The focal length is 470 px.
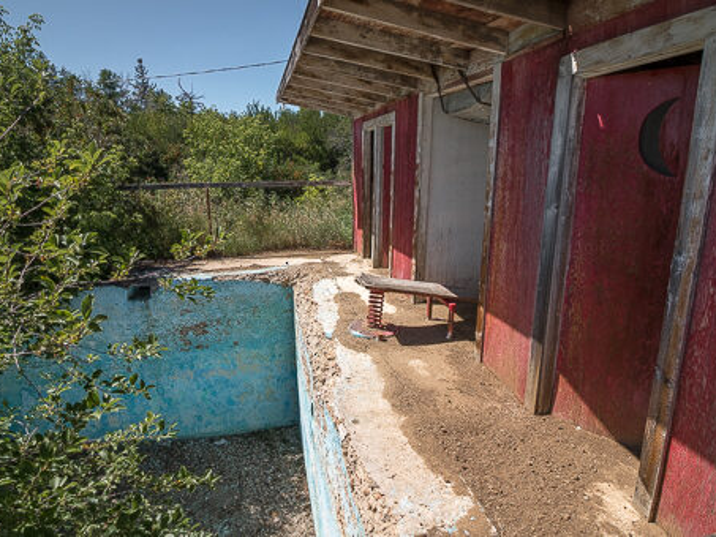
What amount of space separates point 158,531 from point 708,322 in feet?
8.33

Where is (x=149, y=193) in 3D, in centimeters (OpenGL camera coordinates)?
(-408, 147, -907)

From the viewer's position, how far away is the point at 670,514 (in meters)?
2.26

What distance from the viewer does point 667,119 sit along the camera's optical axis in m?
2.73

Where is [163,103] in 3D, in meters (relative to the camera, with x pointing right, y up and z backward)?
(-12.02, 10.21, -28.71)

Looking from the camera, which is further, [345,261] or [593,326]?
[345,261]

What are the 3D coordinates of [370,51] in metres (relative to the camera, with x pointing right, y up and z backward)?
(0.13, 2.24, -4.80)

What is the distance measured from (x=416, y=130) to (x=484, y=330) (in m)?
2.62

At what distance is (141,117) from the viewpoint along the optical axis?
23.3 m

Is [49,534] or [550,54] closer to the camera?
[49,534]

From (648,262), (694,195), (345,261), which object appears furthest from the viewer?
(345,261)

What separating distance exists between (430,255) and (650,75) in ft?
10.6

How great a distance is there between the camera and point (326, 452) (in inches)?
151

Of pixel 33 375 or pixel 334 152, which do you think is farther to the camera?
pixel 334 152

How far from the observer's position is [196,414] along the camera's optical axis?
7526 mm

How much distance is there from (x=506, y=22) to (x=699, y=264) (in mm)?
2266

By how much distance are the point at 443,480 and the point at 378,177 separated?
5.40 m

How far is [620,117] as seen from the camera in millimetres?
2767

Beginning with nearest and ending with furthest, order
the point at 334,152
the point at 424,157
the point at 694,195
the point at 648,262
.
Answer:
1. the point at 694,195
2. the point at 648,262
3. the point at 424,157
4. the point at 334,152

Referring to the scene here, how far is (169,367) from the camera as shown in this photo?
23.7 ft

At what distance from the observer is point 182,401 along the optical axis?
24.4ft

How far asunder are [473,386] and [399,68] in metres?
3.27

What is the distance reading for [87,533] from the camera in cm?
204
